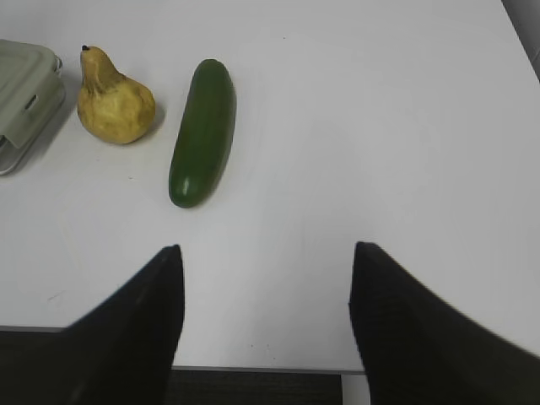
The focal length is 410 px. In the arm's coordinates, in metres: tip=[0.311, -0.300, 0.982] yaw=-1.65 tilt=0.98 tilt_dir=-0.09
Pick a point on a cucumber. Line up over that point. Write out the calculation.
Cucumber: at (207, 126)
Going straight down, the gripper lands at: (261, 381)
Gap right in the image ≈ -0.049 m
Gap up in the image ≈ 0.213 m
Image right, in the arm's axes = (cos(yaw), sin(yaw)) = (cos(-1.65), sin(-1.65)) = (-0.079, -0.997)
Image up, in the arm's axes = (-sin(yaw), cos(yaw)) = (0.997, -0.079)
Move = gap right × image right + gap up × image up = -0.049 × (-0.079, -0.997) + 0.213 × (0.997, -0.079) = (0.216, 0.032) m
Goal = tip + move = (0.311, -0.300) + (0.216, 0.032) = (0.527, -0.268) m
Length of the move = √(0.216² + 0.032²) = 0.218 m
Already lined up (within 0.02 m)? 0.218 ≥ 0.02, so no
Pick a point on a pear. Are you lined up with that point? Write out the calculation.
Pear: at (115, 105)
Going straight down, the gripper lands at: (261, 381)
Gap right in the image ≈ -0.132 m
Gap up in the image ≈ 0.225 m
Image right, in the arm's axes = (cos(yaw), sin(yaw)) = (cos(-1.65), sin(-1.65)) = (-0.079, -0.997)
Image up, in the arm's axes = (-sin(yaw), cos(yaw)) = (0.997, -0.079)
Move = gap right × image right + gap up × image up = -0.132 × (-0.079, -0.997) + 0.225 × (0.997, -0.079) = (0.235, 0.114) m
Goal = tip + move = (0.311, -0.300) + (0.235, 0.114) = (0.546, -0.186) m
Length of the move = √(0.235² + 0.114²) = 0.261 m
Lined up (within 0.02 m)? 0.261 ≥ 0.02, so no
